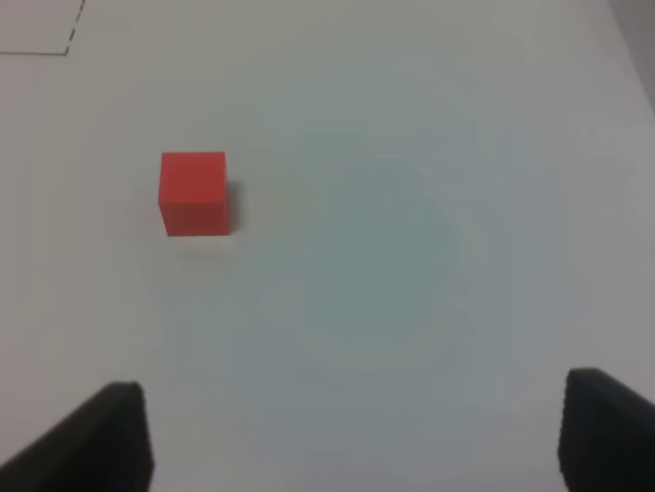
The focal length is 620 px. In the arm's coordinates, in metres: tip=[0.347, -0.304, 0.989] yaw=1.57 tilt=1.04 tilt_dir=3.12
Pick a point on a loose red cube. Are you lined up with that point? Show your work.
Loose red cube: pixel (192, 194)
Going straight down, the gripper lands: below the picture
Offset right in the picture ≈ -0.072 m
Offset up in the picture ≈ 0.211 m
Picture right, in the arm's axes = (cos(yaw), sin(yaw)) = (cos(1.57), sin(1.57)) = (0.001, 1.000)
Picture up, in the arm's axes = (-sin(yaw), cos(yaw)) = (-1.000, 0.001)
Move = offset right * picture right + offset up * picture up = -0.072 * (0.001, 1.000) + 0.211 * (-1.000, 0.001) = (-0.211, -0.072) m
Goal = tip + move = (0.347, -0.304) + (-0.211, -0.072) = (0.136, -0.376) m
Length of the move = sqrt((-0.211)^2 + (-0.072)^2) = 0.223 m
Lined up (within 0.02 m)? 0.223 >= 0.02, so no
